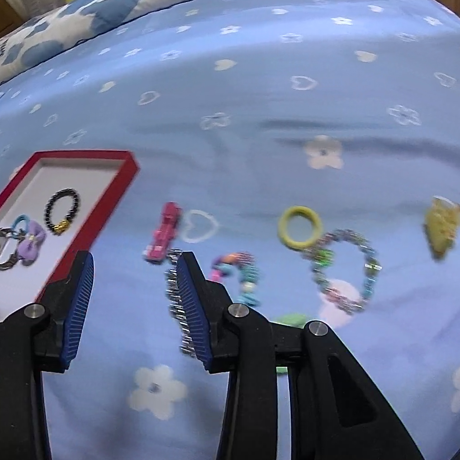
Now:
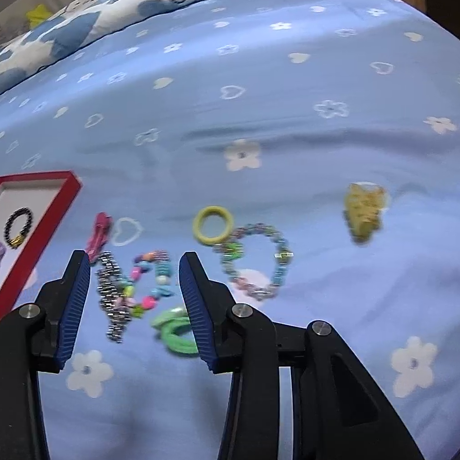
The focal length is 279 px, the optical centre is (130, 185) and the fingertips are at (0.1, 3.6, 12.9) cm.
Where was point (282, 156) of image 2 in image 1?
[364, 159]
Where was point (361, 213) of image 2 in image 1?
[444, 230]
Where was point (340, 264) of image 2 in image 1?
[421, 280]
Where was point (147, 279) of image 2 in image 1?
[229, 285]
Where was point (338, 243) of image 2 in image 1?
[419, 258]
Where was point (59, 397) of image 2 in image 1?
[117, 416]
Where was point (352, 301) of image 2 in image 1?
[428, 319]
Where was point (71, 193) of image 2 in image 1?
[128, 177]
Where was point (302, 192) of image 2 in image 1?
[386, 201]
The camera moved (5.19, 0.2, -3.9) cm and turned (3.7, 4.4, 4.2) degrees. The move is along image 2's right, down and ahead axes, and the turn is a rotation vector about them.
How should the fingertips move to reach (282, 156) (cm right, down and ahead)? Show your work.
Same point in image 1: (364, 159)
Lens distortion: too large to triangulate
Depth by eye ≈ 25.5 cm
Right of the camera ≈ 15.7 cm
Down from the camera ≈ -3.0 cm
Offset = (right, down, depth) − fingertips = (15.7, -3.0, 25.5) − (0.1, 3.6, 12.9) = (15.6, -6.6, 12.6) cm
Between the fingers? no
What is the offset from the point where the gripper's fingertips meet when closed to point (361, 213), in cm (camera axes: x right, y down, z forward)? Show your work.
Same point in image 1: (444, 230)
Lens distortion: too large to triangulate
Depth by eye ≈ 15.6 cm
Right of the camera ≈ 17.4 cm
Down from the camera ≈ 2.1 cm
Offset = (right, down, depth) − fingertips = (17.4, 2.1, 15.6) − (0.1, 3.6, 12.9) = (17.3, -1.5, 2.7) cm
Between the fingers? no
